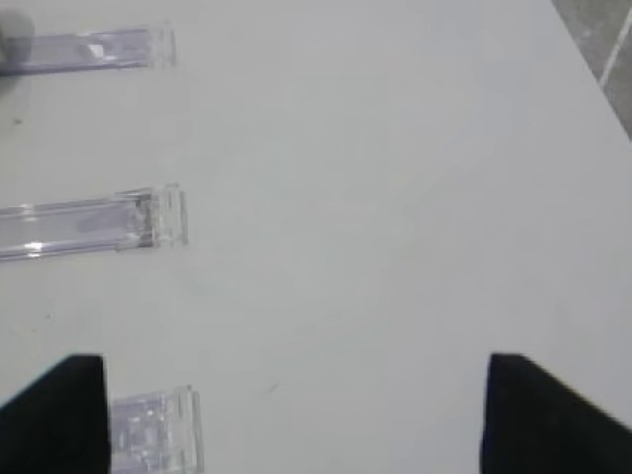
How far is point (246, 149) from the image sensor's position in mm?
397

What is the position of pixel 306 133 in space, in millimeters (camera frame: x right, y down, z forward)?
(-5, -58, 409)

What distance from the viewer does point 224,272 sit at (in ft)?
1.14

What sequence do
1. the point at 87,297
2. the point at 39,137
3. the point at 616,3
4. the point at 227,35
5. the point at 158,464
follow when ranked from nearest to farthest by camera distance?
the point at 158,464
the point at 87,297
the point at 39,137
the point at 227,35
the point at 616,3

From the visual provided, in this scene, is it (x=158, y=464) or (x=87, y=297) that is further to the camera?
(x=87, y=297)

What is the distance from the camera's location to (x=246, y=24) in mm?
461

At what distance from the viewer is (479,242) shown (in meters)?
0.37

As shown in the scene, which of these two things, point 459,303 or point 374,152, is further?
point 374,152

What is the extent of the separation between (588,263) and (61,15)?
0.34 meters

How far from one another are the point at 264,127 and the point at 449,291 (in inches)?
5.54

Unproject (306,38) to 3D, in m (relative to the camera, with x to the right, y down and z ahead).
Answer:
(-0.006, -0.124, 0.458)

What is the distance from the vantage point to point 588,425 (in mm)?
94

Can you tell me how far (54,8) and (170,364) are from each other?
26.2 centimetres

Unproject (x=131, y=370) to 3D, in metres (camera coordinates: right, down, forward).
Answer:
(-0.079, 0.057, 0.310)

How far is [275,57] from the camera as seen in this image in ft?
1.46

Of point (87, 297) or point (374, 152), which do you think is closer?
point (87, 297)

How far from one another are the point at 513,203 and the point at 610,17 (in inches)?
61.31

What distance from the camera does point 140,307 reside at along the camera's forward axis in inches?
12.98

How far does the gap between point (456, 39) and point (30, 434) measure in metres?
0.43

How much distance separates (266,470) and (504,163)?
0.22 m

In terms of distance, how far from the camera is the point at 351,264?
0.35 m

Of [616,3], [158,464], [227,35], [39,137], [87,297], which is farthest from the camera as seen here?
[616,3]

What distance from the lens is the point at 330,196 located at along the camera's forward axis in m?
0.38
